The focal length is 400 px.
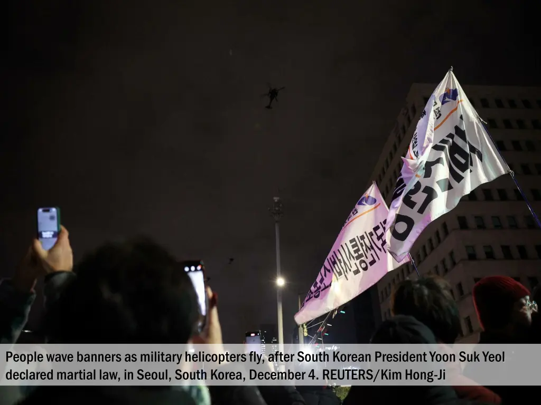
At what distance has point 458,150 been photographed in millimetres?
6941

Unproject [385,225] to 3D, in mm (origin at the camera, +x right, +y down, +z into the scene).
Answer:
(2197, 437, 7586)

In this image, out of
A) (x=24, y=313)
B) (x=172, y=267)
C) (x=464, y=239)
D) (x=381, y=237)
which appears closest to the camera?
(x=172, y=267)

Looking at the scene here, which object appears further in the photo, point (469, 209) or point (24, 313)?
point (469, 209)

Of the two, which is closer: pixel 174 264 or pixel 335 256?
pixel 174 264

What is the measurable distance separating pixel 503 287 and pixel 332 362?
5.78ft

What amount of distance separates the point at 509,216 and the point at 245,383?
53817 mm

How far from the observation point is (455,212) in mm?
46906

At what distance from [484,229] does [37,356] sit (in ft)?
169

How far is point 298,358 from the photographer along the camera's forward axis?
12.3 feet

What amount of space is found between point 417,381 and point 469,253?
4830cm

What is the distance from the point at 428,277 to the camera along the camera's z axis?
9.22ft

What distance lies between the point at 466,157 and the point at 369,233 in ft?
7.67

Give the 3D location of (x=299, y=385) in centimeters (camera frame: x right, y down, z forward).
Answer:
(24, 151, 328)

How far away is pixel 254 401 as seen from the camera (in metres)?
2.06

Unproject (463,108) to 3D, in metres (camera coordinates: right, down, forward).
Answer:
(3.46, -1.68, 7.16)

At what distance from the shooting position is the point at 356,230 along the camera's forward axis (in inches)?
329

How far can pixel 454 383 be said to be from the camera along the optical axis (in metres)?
2.27

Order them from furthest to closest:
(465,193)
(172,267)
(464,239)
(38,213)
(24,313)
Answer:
(464,239), (465,193), (38,213), (24,313), (172,267)

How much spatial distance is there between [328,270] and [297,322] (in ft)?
4.53

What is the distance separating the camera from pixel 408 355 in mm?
2234

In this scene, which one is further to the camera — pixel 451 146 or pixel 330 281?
pixel 330 281

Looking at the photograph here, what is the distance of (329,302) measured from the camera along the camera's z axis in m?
8.22
